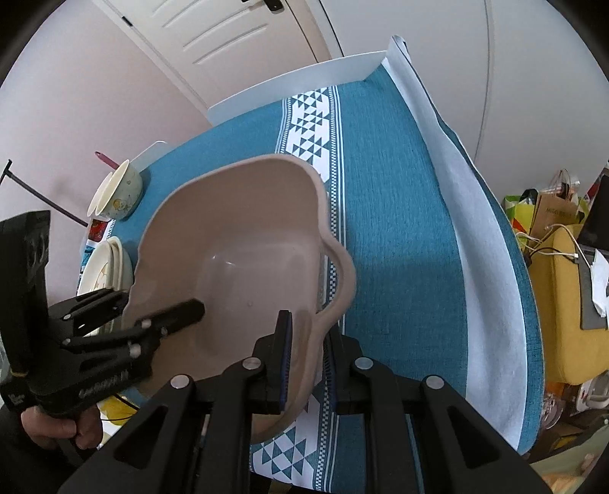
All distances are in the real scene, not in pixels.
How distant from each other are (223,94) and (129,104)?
1.869 feet

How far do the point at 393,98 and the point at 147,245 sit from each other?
24.5 centimetres

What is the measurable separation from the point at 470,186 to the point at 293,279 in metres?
0.117

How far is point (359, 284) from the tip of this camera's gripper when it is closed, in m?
0.040

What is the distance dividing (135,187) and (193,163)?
0.142 metres

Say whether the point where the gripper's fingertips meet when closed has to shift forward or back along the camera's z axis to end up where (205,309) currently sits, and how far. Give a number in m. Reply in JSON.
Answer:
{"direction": "forward", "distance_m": 0.038}

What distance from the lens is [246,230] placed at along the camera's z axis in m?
0.167

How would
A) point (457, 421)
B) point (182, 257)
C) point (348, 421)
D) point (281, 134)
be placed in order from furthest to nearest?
1. point (281, 134)
2. point (182, 257)
3. point (348, 421)
4. point (457, 421)

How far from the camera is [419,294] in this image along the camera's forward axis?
115mm

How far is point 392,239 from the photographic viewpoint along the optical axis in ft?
0.437

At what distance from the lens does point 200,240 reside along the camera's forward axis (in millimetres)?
169

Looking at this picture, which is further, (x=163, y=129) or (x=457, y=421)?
(x=163, y=129)

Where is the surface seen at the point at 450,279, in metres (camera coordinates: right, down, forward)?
(0.082, 0.011, 0.110)

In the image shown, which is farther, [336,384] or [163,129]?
[163,129]

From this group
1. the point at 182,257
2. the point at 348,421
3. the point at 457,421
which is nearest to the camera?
the point at 457,421

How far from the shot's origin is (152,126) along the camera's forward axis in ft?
2.975

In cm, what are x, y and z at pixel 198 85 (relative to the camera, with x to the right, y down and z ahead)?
(-60.1, -103.6, 101.9)

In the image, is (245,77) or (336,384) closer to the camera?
(336,384)

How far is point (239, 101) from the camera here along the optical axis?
257 mm

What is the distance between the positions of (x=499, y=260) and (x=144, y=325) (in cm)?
19.0

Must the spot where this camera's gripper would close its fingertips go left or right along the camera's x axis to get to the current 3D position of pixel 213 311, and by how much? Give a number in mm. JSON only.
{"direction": "left", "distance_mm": 66}

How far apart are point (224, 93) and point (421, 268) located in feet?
4.865

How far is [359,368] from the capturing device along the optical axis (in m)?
0.071

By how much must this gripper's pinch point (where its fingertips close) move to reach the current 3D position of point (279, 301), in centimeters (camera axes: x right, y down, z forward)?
(-1.4, -1.0, 2.1)

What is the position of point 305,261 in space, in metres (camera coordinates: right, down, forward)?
(0.003, 0.001, 0.153)

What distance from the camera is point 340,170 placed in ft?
0.556

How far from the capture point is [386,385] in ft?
0.204
